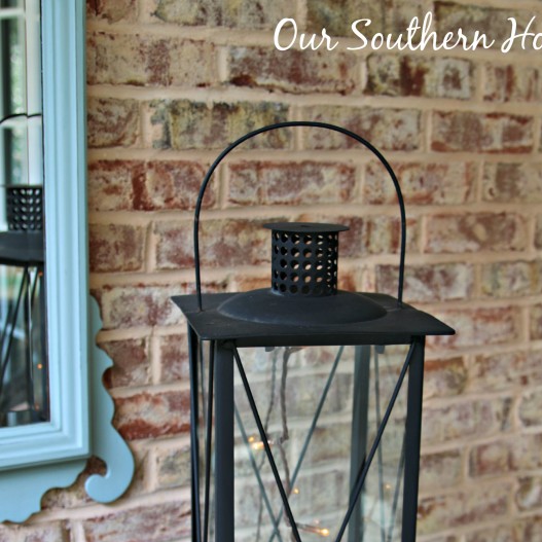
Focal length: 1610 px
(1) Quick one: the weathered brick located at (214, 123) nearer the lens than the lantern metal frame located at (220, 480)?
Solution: no
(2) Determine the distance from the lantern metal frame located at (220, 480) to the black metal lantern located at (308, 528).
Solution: Roughly 0.13 m.
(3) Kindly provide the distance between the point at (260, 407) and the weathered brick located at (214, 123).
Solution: ~0.47 m
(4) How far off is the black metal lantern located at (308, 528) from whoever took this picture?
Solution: Around 1.85 m.
